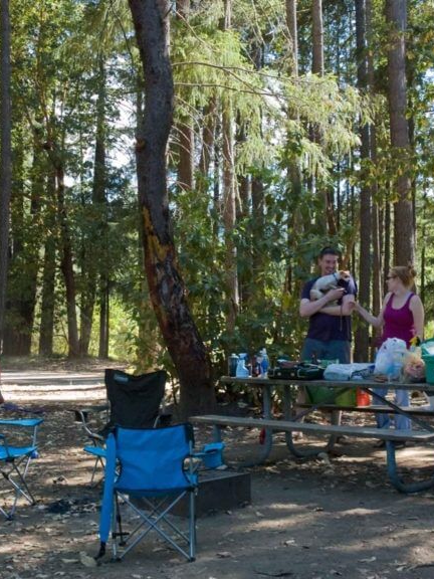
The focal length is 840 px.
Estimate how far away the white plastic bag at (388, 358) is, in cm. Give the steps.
Opposite edges: (394, 337), (386, 379)
Actual size ≈ 31.0 cm
Size in pixels = √((394 - 386)² + (379 - 337)²) = 43 px
Depth = focal length · actual size / size in pixels = 840 · 31.0 / 43 = 605.6 cm
